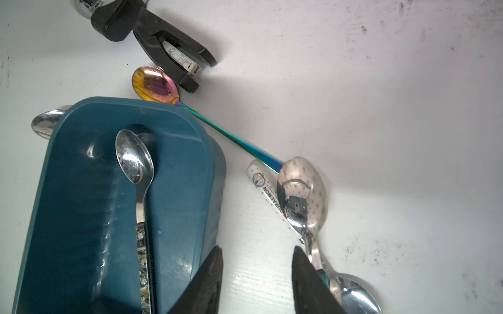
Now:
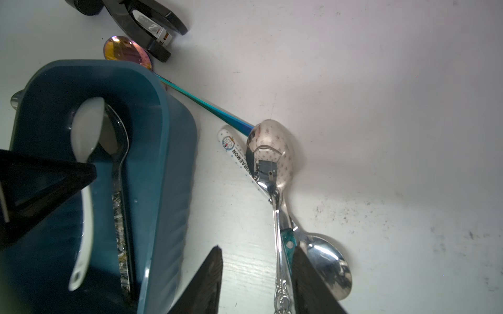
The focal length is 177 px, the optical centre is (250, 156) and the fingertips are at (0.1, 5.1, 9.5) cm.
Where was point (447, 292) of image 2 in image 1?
out of view
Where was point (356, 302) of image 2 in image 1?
out of view
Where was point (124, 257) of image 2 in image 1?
[147, 291]
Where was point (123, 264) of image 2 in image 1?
[145, 299]
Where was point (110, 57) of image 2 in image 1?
[140, 89]
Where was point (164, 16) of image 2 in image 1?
[197, 51]
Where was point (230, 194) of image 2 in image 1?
[258, 230]
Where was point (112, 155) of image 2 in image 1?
[137, 183]
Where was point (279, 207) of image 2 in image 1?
[310, 247]
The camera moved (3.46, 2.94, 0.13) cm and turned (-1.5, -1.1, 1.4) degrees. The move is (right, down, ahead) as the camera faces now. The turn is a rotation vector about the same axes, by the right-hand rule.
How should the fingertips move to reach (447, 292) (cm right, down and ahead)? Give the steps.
In image 1: out of view, so can't triangulate
Depth ≈ 14.3 cm
Right of the camera ≈ 16.0 cm
Down from the camera ≈ 10.4 cm
From the fingertips = (right, down, depth) - fingertips = (16.0, 10.4, 14.3) - (0.1, 5.1, 9.5) = (15.9, 5.3, 4.8) cm
Between the fingers? no
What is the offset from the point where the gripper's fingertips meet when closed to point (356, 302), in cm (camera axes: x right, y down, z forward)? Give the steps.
In image 1: out of view, so can't triangulate
Depth ≈ 15.6 cm
Right of the camera ≈ 9.4 cm
Down from the camera ≈ 12.1 cm
From the fingertips = (right, down, depth) - fingertips = (9.4, 12.1, 15.6) - (0.1, 5.1, 9.5) = (9.3, 7.0, 6.1) cm
Between the fingers? no
